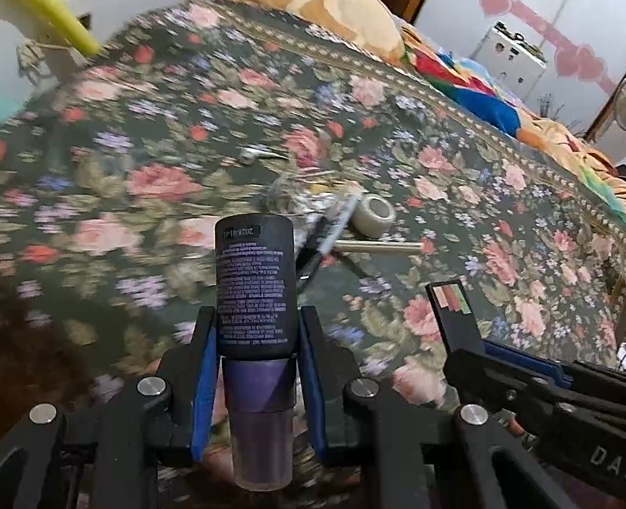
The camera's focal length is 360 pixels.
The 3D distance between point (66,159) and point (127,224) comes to 0.086 m.
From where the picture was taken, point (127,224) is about 0.227 m away.
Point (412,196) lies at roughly 0.408 m from the camera.
